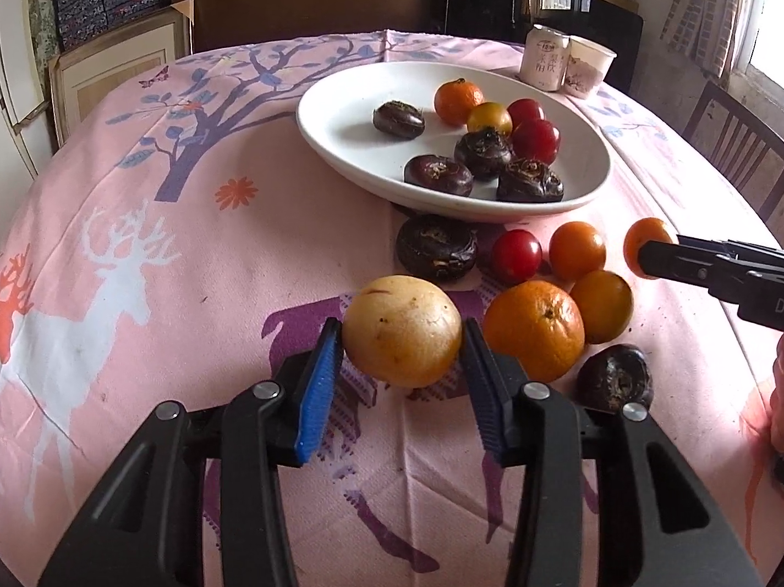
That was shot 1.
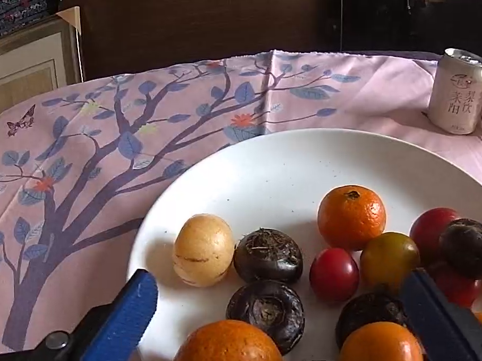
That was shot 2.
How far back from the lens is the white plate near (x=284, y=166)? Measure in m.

Roughly 0.265 metres.

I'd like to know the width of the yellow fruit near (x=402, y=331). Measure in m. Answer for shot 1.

Roughly 0.040 metres.

